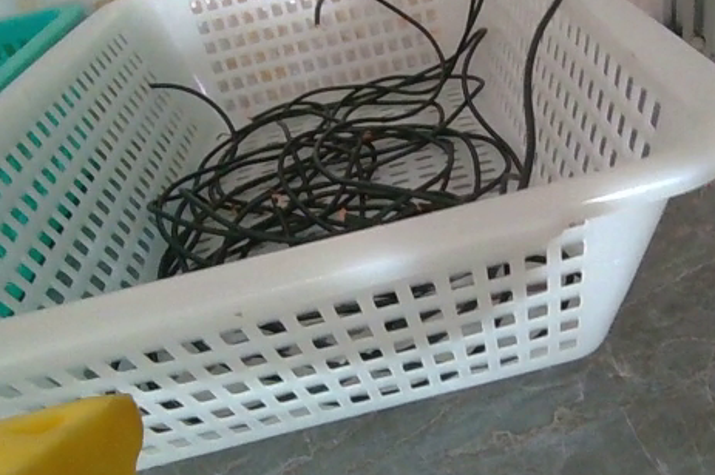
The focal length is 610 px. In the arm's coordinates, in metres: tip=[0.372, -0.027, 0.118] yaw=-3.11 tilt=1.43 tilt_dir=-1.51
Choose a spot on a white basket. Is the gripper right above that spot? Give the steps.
White basket: pixel (408, 329)
Where the gripper would land: below the image
Offset right in the image ≈ -0.020 m
Offset up in the image ≈ 0.064 m
Image right, in the arm's axes = (cos(yaw), sin(yaw)) = (cos(-3.11), sin(-3.11)) = (-1.000, -0.032)
Image up, in the arm's axes = (-sin(yaw), cos(yaw)) = (0.032, -1.000)
Move = offset right × image right + offset up × image up = -0.020 × (-1.000, -0.032) + 0.064 × (0.032, -1.000) = (0.022, -0.063) m
Target = tip + move = (0.372, -0.027) + (0.022, -0.063) = (0.394, -0.090) m
Distance to move = √(0.022² + (-0.063)²) = 0.067 m
Lined up (within 0.02 m)? 0.067 ≥ 0.02, so no
